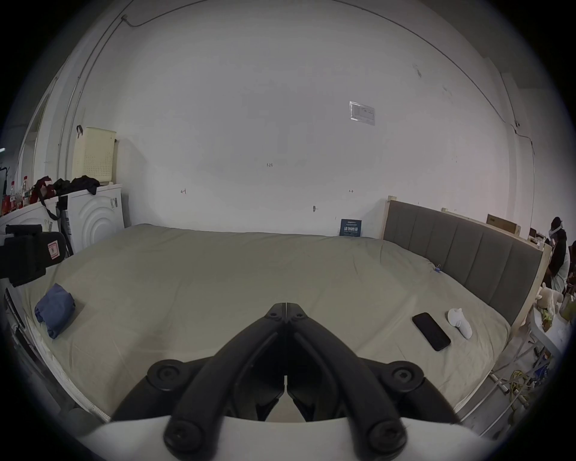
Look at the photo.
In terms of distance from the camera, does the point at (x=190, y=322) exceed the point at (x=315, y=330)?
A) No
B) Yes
B) Yes
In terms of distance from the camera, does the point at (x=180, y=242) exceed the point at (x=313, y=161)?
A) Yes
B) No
B) No
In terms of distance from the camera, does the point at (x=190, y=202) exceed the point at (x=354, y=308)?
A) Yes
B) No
A) Yes
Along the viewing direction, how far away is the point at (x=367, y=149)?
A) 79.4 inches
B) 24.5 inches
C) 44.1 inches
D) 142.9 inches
C) 44.1 inches
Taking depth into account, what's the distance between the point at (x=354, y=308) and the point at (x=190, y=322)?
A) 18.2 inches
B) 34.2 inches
A) 18.2 inches
